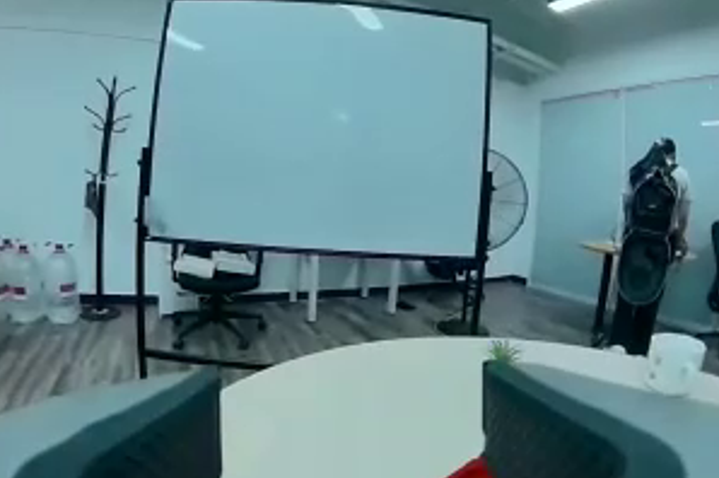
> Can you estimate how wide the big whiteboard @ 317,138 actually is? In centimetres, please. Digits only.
117.7
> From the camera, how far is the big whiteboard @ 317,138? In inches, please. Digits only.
47.5
